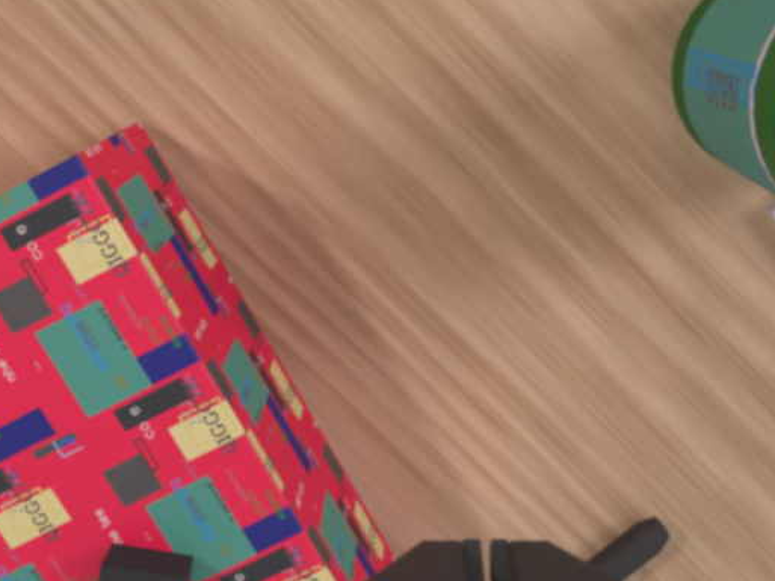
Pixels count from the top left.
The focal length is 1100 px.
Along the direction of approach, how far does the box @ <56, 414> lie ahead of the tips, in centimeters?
14.4 centimeters
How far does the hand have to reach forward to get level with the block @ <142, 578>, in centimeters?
13.3 centimeters
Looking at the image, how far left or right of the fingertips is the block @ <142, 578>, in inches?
3.1 inches to the left
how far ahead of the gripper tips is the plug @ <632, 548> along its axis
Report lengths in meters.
0.200 meters
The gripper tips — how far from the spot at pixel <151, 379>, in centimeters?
16.6 centimeters
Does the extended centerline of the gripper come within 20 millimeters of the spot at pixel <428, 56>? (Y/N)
N
